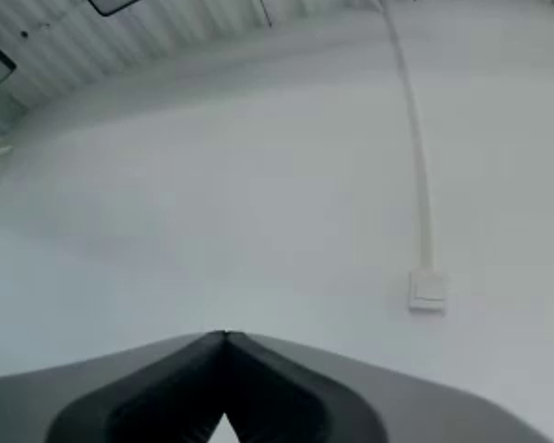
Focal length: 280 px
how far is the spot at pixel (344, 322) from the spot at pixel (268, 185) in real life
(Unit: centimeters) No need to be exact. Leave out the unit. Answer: 46
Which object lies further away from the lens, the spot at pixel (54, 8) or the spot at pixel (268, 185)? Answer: spot at pixel (54, 8)
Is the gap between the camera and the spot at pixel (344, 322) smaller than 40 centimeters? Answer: nope
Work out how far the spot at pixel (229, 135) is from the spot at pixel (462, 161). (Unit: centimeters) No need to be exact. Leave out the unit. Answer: 79
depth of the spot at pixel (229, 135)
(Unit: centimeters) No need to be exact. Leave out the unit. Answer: 103
